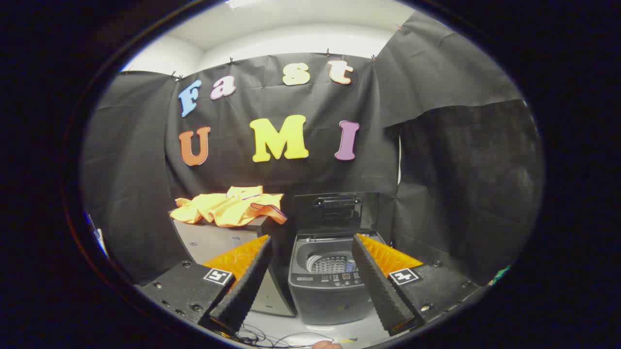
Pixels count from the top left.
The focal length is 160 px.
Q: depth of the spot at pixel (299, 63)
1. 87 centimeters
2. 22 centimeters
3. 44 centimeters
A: 1
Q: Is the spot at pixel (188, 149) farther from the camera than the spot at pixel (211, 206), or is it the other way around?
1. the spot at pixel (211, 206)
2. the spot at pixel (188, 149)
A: 2
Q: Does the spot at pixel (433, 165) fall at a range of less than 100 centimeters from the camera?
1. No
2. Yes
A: 2
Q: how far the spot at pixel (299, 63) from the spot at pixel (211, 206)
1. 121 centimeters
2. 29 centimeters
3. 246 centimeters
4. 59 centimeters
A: 1
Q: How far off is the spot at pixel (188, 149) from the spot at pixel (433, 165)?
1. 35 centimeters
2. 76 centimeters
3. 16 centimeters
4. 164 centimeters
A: 4
